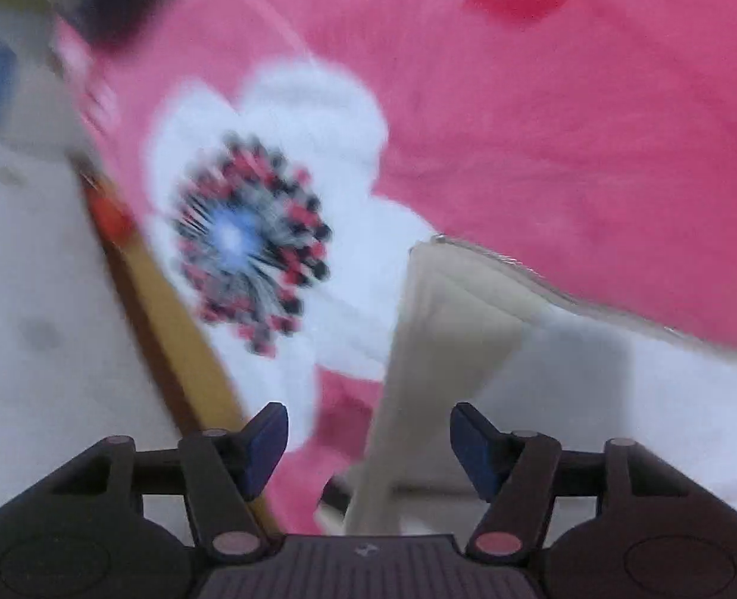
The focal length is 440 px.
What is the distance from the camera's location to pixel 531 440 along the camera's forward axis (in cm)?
8.9

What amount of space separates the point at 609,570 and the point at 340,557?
0.122ft

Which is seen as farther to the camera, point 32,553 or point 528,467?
point 528,467

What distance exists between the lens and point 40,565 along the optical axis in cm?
3.9

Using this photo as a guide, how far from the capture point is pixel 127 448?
7.9 centimetres

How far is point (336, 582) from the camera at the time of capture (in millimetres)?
47

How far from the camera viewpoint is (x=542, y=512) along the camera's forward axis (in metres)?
0.061

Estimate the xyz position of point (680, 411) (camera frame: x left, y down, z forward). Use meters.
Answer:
(-0.149, 0.052, 0.165)

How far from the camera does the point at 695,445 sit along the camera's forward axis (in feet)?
0.522

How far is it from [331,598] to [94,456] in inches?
2.42

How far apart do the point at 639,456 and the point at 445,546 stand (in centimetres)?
5.1

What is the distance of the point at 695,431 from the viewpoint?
160mm

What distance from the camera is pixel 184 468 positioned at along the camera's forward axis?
7.5cm

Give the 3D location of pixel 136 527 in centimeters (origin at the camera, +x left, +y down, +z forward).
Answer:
(3.5, 3.4, 5.2)

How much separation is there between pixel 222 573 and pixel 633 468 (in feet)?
0.259

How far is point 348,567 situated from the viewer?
0.165ft

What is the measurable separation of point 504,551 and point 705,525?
0.035 m

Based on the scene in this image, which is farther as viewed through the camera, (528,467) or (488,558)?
(528,467)

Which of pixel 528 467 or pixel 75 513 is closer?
pixel 75 513

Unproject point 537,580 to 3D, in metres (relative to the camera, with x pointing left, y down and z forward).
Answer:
(-0.023, 0.037, 0.046)

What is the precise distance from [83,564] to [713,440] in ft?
0.771
